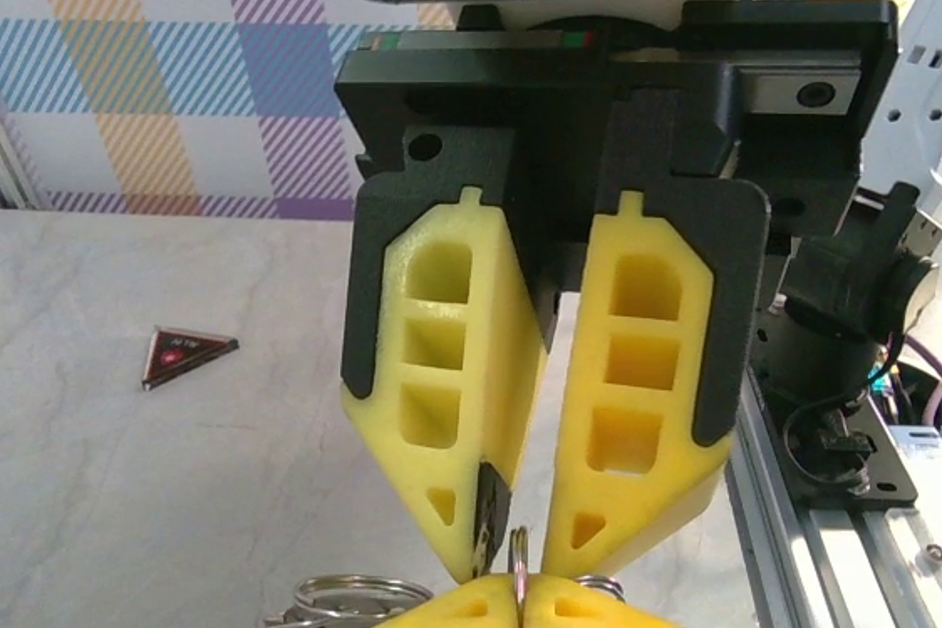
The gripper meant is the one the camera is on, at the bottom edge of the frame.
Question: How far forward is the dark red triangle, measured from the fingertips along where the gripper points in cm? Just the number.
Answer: 35.5

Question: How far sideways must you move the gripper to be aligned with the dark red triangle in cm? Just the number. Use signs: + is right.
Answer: -23.4

